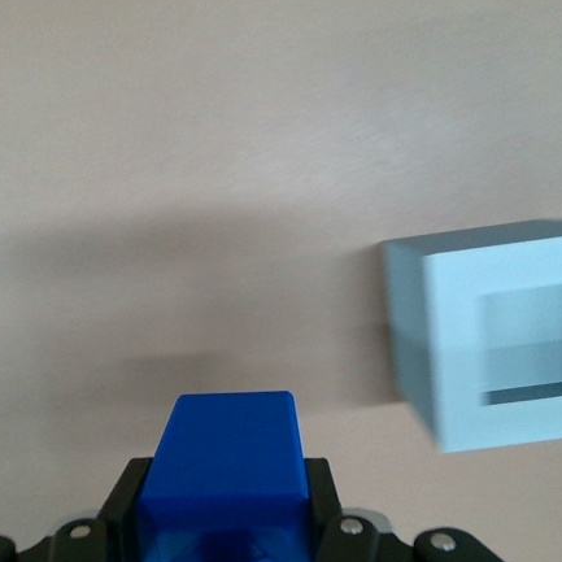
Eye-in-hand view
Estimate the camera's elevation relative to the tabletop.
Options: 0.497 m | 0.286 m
0.286 m
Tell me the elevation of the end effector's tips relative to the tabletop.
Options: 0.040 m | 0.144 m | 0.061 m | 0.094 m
0.144 m
